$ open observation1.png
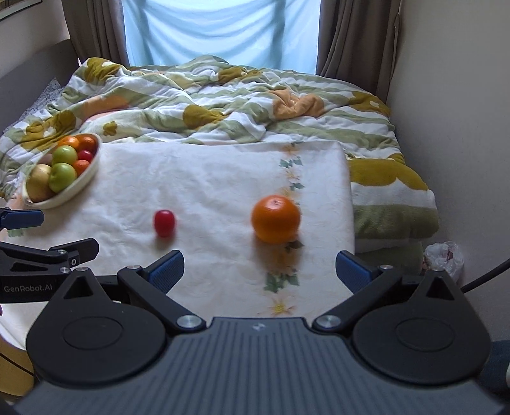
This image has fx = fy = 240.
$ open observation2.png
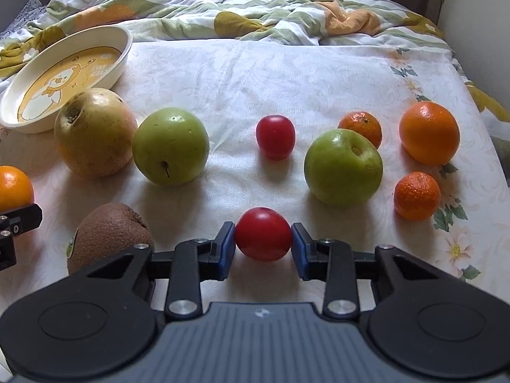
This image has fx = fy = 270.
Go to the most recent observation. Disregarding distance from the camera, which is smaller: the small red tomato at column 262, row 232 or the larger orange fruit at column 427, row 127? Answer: small red tomato
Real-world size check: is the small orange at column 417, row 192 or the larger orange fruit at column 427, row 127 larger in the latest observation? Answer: larger orange fruit
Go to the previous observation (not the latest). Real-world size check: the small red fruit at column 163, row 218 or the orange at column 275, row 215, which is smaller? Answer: small red fruit
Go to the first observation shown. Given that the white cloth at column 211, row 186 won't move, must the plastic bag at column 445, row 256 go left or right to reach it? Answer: left
